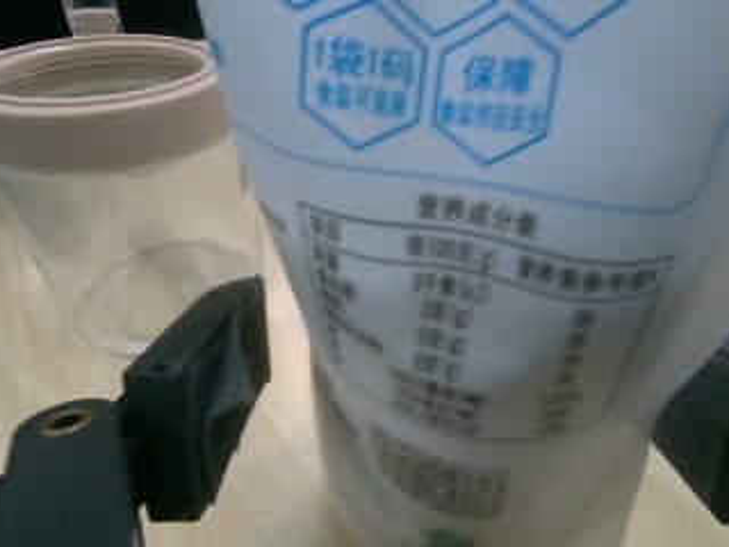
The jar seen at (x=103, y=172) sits 14 cm from the camera.
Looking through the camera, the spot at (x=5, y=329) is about 20 cm away.
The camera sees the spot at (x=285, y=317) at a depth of 20 cm.
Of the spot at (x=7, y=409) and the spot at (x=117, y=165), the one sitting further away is the spot at (x=7, y=409).
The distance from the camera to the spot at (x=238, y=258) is 18 cm.
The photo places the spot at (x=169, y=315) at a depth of 17 cm.
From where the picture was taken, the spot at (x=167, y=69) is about 18 cm away.
